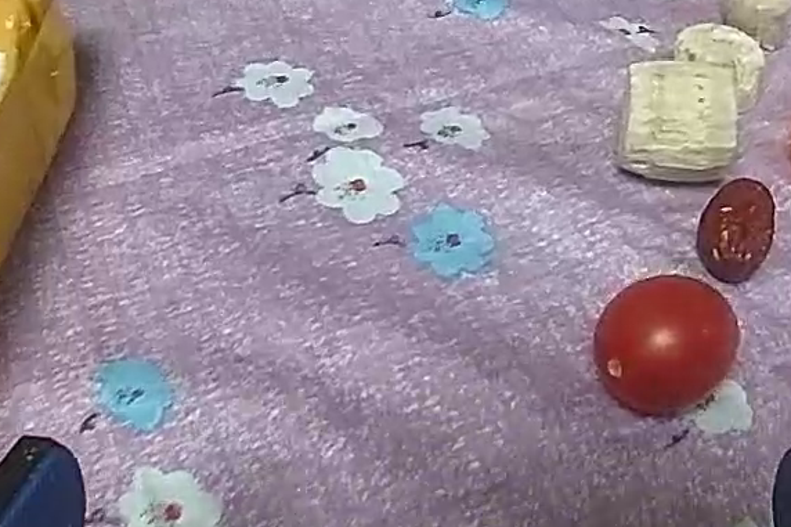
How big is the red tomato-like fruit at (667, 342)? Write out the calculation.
Actual size ≈ 2.9 cm
Edge pixels: (600, 376), (730, 311)
Apparent size = √((730 − 600)² + (376 − 311)²) = 145 px
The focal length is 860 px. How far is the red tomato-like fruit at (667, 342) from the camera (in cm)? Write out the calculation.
Depth = focal length × actual size / apparent size = 860 × 2.9 / 145 = 17.2 cm
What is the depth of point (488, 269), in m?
0.197
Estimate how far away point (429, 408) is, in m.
0.172
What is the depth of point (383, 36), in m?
0.256
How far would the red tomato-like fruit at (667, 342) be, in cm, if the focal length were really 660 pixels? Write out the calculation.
Depth = focal length × actual size / apparent size = 660 × 2.9 / 145 = 13.2 cm
